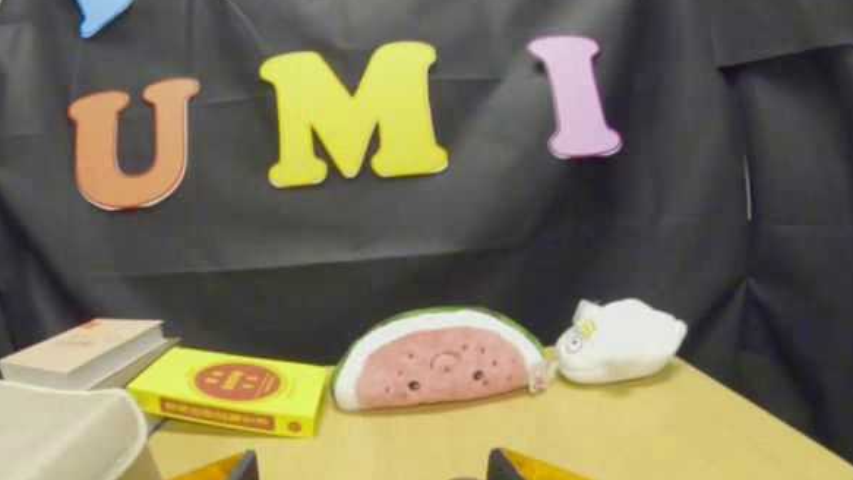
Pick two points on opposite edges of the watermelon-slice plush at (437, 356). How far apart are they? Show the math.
True span ~ 28.6 cm
Edge pixels: (338, 367), (544, 346)
Span in pixels = sqrt((544 - 338)**2 + (367 - 346)**2) = 207 px
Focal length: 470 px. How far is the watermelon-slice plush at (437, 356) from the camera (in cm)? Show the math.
Depth = focal length * true span / span in pixels = 470 * 28.6 / 207 = 64.9 cm
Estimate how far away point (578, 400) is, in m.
0.566
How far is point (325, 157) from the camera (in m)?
0.912
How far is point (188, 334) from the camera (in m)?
0.925
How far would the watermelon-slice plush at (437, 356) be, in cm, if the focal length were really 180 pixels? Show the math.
Depth = focal length * true span / span in pixels = 180 * 28.6 / 207 = 24.9 cm
